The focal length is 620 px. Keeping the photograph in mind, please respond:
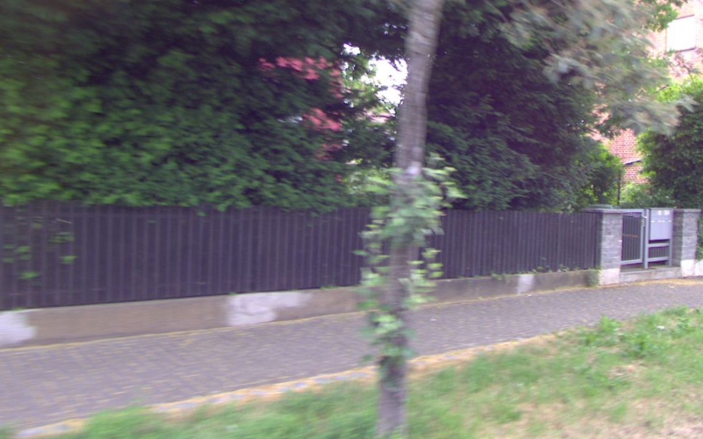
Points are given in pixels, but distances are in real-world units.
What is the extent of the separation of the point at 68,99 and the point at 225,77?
1.35m

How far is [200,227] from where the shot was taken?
284 inches

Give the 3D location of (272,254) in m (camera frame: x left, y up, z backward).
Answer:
(0.83, -0.35, -6.59)

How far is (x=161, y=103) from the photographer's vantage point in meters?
6.05

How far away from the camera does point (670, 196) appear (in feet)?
40.4

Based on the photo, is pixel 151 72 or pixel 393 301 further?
pixel 393 301

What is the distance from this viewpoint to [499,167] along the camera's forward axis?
8564mm

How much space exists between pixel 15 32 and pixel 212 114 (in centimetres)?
180

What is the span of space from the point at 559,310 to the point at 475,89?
3.31 m

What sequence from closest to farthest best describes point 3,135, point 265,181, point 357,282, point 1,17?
point 1,17
point 3,135
point 265,181
point 357,282

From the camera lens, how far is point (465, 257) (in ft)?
28.7

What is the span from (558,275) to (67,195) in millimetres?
6995

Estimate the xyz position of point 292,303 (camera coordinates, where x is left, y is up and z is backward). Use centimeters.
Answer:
(64, -87, -674)

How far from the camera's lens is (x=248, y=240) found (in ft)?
21.1

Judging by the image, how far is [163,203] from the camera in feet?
19.4

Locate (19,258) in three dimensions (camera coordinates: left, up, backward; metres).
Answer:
(2.75, -0.31, -5.26)

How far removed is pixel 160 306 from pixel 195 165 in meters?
1.33

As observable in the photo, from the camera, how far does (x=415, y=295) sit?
778 centimetres

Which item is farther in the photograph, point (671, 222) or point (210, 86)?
point (671, 222)

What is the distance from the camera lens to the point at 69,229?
573 centimetres

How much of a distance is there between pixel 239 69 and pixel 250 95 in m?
0.27

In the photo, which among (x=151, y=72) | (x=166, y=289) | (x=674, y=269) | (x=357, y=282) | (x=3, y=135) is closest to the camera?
(x=3, y=135)

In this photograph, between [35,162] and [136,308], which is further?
[136,308]
